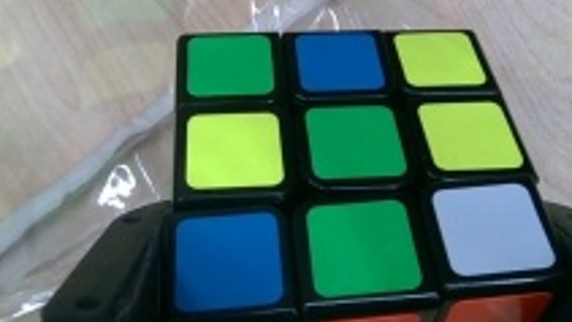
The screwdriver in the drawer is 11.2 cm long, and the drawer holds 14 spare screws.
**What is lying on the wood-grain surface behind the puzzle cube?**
A sheet of clear, crinkly plastic is lying on the wood-grain surface.

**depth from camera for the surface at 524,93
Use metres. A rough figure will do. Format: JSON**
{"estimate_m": 0.22}

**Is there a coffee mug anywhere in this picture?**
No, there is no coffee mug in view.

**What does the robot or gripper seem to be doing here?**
It seems to be grasping or handling a puzzle cube.

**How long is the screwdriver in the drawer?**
11.2 cm

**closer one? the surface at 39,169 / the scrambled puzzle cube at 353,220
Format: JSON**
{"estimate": "scrambled puzzle cube at 353,220"}

